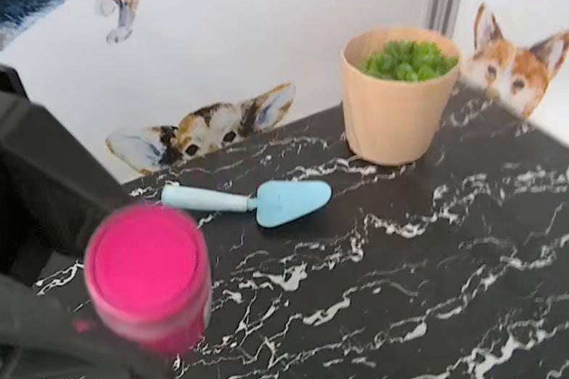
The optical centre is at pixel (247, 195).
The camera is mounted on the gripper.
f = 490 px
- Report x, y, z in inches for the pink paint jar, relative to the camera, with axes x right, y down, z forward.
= (-0.9, 0.5, 4.8)
